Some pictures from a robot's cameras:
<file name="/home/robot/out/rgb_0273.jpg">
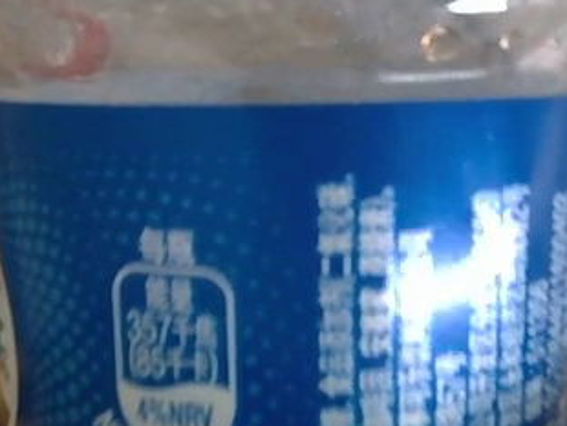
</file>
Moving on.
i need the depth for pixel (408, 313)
5.8 centimetres
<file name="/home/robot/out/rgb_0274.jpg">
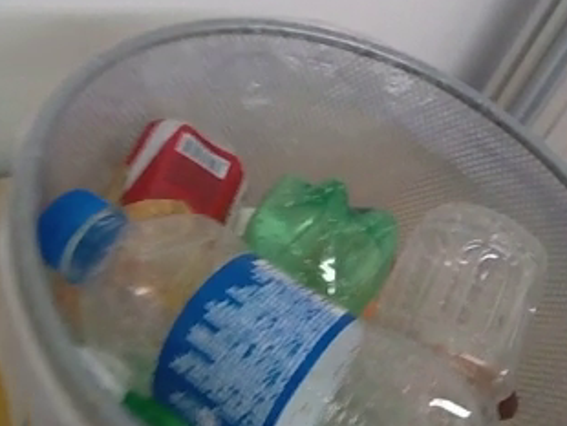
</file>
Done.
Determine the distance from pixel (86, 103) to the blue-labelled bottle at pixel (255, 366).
13.8 centimetres
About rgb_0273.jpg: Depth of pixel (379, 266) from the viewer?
5.7 centimetres
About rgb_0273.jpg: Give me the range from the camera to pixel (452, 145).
5.7 centimetres
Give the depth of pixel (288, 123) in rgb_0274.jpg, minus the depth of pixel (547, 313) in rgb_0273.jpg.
32.3 centimetres
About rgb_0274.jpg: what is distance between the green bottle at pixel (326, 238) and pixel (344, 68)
12.4 centimetres
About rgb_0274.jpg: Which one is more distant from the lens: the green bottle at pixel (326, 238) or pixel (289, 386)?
the green bottle at pixel (326, 238)
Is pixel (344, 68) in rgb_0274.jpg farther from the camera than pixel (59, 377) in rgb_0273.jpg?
yes
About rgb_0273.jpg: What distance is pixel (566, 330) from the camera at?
6.8 centimetres
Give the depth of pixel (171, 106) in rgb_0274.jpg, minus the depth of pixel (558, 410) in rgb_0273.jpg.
27.5 centimetres
